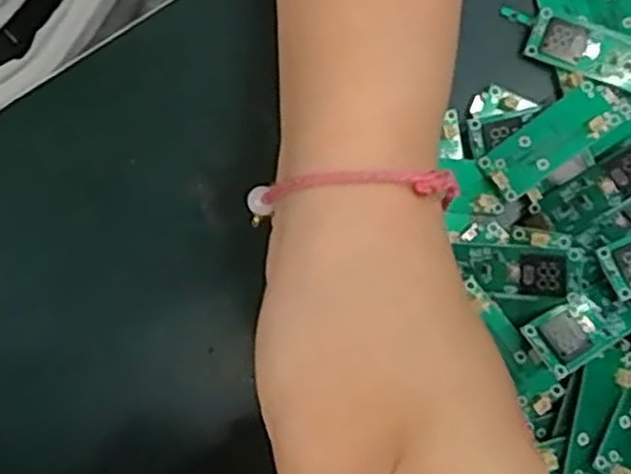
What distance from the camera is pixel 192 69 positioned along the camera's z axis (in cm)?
25.7

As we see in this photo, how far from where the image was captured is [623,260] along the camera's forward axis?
25.4 centimetres

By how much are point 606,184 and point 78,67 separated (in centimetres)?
18.6

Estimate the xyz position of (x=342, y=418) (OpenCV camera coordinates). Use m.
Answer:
(0.005, 0.034, 0.149)

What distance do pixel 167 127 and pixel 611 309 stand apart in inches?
6.42

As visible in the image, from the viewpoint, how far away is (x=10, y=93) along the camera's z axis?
0.343 metres

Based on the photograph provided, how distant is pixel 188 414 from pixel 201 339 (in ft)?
0.081

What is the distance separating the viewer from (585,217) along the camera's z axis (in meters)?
0.255

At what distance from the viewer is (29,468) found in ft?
0.841

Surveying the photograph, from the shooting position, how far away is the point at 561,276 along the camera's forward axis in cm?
25.2

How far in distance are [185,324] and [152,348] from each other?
0.045ft

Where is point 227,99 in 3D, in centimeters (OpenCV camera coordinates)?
(-3.1, -4.8, 25.7)

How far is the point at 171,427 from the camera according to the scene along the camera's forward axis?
261 millimetres

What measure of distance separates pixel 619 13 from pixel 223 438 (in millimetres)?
206

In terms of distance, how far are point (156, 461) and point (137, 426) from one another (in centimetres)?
1.3

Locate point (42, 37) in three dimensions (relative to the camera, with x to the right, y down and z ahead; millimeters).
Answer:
(-130, -94, 345)

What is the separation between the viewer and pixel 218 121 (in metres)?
0.258

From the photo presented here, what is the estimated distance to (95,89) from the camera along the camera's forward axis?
25.9cm
